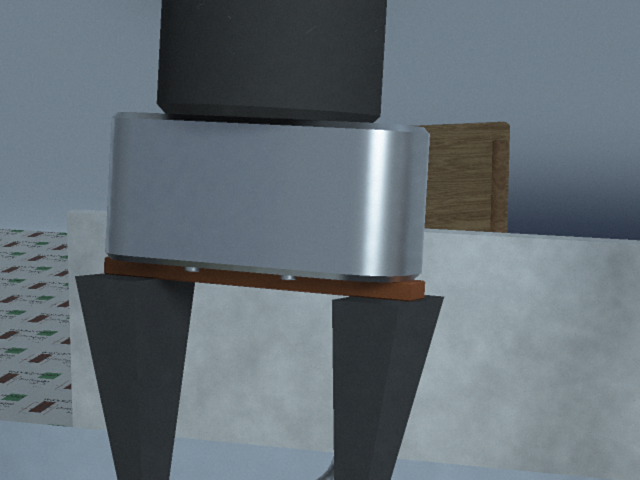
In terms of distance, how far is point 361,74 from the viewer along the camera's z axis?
48.1cm

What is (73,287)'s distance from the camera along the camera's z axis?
1714mm

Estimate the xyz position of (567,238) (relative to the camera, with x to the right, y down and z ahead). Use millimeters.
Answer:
(252, -2, 1560)

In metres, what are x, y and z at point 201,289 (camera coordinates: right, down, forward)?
(-0.129, 0.054, 1.672)

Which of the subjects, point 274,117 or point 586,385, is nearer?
point 274,117

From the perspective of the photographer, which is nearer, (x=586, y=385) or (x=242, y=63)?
(x=242, y=63)

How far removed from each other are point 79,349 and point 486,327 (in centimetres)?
46.5

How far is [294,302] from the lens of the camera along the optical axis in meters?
1.645

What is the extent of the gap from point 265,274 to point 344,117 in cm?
5.9

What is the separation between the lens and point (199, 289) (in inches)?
65.86

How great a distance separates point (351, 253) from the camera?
18.56 inches

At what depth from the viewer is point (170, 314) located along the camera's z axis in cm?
52.4

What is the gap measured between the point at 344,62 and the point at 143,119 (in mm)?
70

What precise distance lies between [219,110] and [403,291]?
80 mm

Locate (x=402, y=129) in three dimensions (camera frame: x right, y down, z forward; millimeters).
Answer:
(25, -34, 473)

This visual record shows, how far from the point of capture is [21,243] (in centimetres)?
592.5

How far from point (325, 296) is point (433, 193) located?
3.451 feet

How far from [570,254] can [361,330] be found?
110.9 cm

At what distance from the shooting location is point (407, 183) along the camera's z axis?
0.476 m

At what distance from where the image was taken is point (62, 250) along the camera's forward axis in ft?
19.015

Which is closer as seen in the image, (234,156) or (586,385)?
(234,156)
